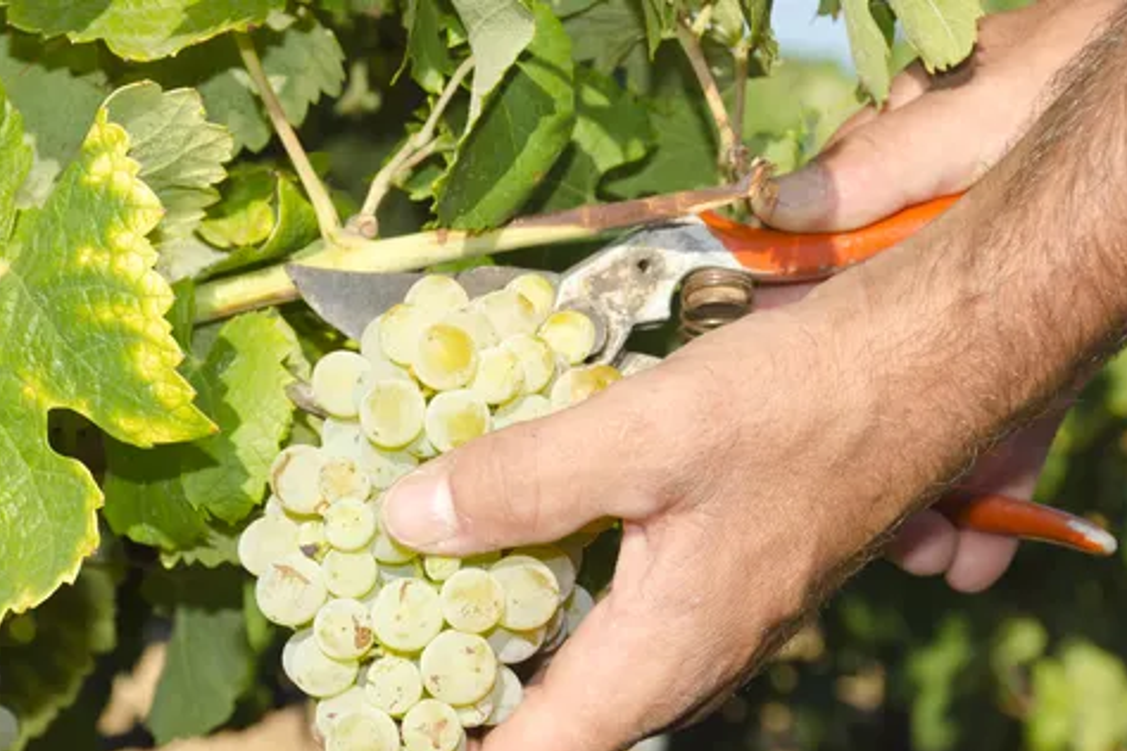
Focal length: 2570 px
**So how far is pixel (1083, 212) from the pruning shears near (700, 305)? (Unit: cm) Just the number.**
9.3

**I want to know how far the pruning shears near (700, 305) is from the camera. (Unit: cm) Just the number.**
61.7

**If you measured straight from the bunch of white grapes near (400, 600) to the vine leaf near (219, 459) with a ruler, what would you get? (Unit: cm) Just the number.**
6.4

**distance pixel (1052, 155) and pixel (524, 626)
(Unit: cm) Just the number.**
16.0

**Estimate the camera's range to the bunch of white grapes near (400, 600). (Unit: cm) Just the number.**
56.8

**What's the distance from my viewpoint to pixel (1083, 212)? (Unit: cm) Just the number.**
57.7

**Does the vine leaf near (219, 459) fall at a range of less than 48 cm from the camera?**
No.

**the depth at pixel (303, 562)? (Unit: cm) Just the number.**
57.5

